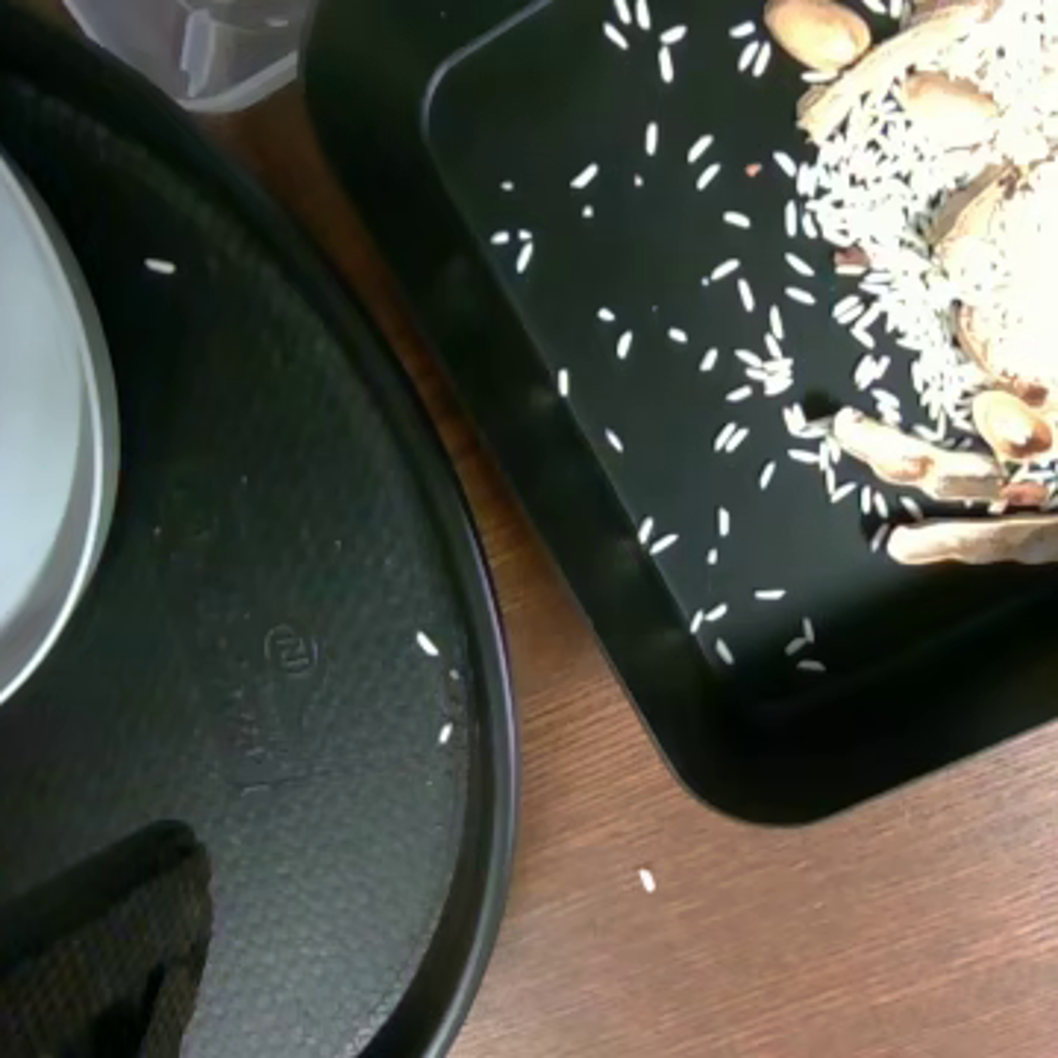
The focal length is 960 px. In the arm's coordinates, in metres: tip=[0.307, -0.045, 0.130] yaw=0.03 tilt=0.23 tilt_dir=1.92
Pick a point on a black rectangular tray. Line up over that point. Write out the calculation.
Black rectangular tray: at (471, 98)
Spot straight below the gripper: (701, 558)
Gap right in the picture ≈ -0.052 m
Gap up in the picture ≈ 0.103 m
Picture right, in the arm's axes = (cos(yaw), sin(yaw)) = (cos(0.03), sin(0.03)) = (1.000, 0.030)
Picture up, in the arm's axes = (-sin(yaw), cos(yaw)) = (-0.030, 1.000)
Move = gap right × picture right + gap up × picture up = -0.052 × (1.000, 0.030) + 0.103 × (-0.030, 1.000) = (-0.055, 0.101) m
New position = tip + move = (0.307, -0.045) + (-0.055, 0.101) = (0.252, 0.056) m
Distance to move = √((-0.055)² + 0.101²) = 0.115 m
Lined up before moving (within 0.02 m)? 0.115 ≥ 0.02, so no
